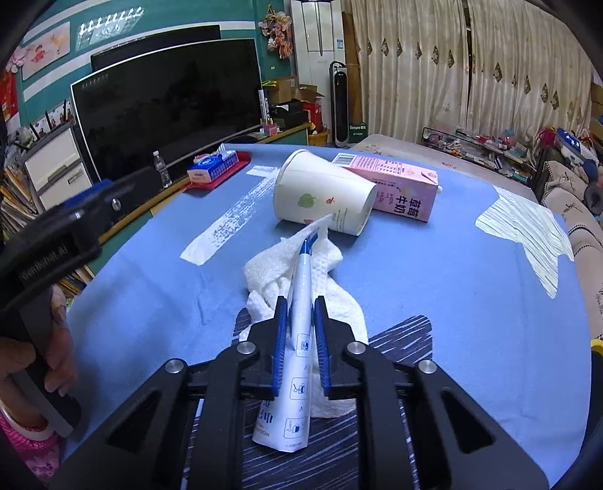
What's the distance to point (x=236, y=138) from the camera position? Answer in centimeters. 166.5 centimeters
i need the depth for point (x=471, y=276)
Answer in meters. 0.170 meters
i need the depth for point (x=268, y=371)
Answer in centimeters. 6.6 centimeters
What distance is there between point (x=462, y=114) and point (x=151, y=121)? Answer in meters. 2.827 meters
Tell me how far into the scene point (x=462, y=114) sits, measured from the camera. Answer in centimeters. 171.4 centimeters
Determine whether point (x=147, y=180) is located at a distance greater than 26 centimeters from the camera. No
